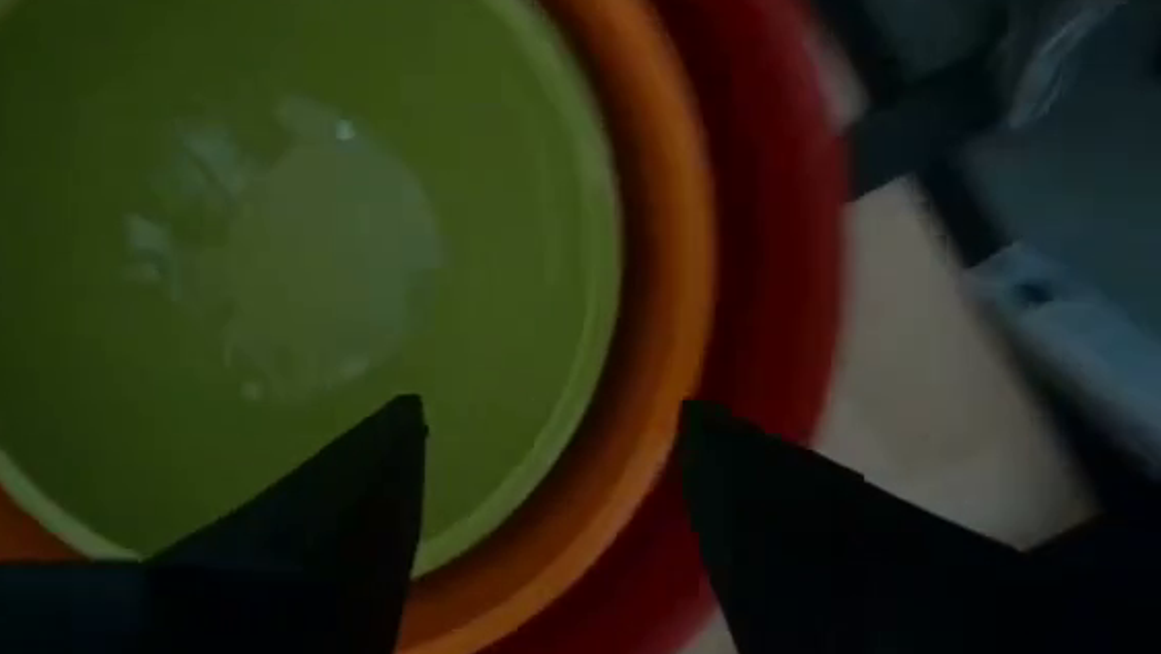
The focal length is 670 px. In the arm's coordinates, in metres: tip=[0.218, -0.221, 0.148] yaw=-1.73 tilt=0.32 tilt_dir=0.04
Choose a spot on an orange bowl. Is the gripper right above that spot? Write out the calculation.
Orange bowl: at (485, 595)
Spot straight below the gripper: (562, 379)
Error right in the image ≈ -0.019 m
Error up in the image ≈ -0.056 m
Image right, in the arm's axes = (cos(yaw), sin(yaw)) = (cos(-1.73), sin(-1.73)) = (-0.159, -0.987)
Image up, in the arm's axes = (-sin(yaw), cos(yaw)) = (0.987, -0.159)
Move = error right * image right + error up * image up = -0.019 * (-0.159, -0.987) + (-0.056) * (0.987, -0.159) = (-0.052, 0.028) m
Goal = tip + move = (0.218, -0.221) + (-0.052, 0.028) = (0.166, -0.193) m
Length of the move = sqrt((-0.052)^2 + 0.028^2) = 0.059 m
Lined up (within 0.02 m)? 0.059 >= 0.02, so no
